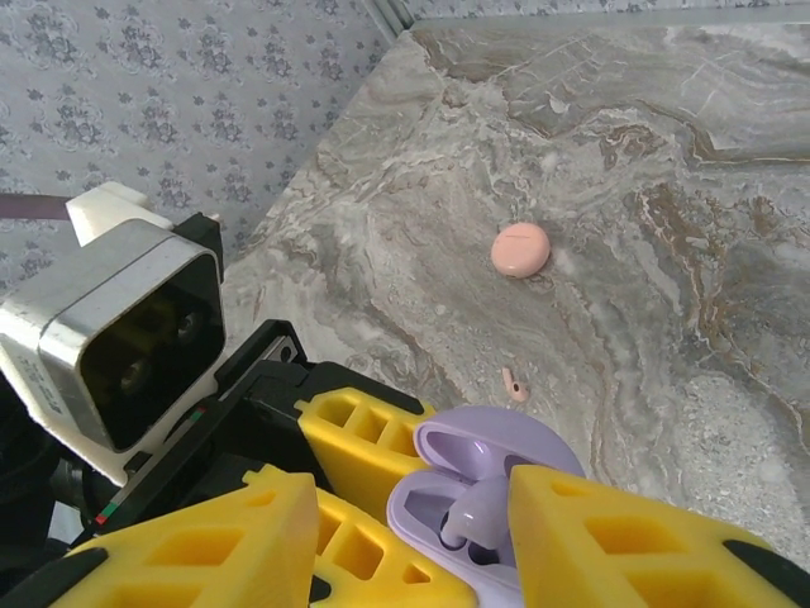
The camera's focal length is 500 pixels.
Question: The seated earbud seen at (472, 517) is the target. Does the round pink case seen at (520, 248) need to go farther from the camera or closer to it to reach it? Choose one.
(A) closer
(B) farther
Answer: A

Question: In the image, which vertical direction moves the gripper toward the seated earbud seen at (472, 517)?
(A) down
(B) up
Answer: A

Question: Against the pinkish-white earbud seen at (511, 385), is the seated earbud seen at (472, 517) nearer to or farther from the camera? Choose closer or farther.
(A) closer
(B) farther
Answer: A

Question: Is the gripper to the right or left of the pinkish-white earbud seen at (511, 385) in the image?
(A) right
(B) left
Answer: B

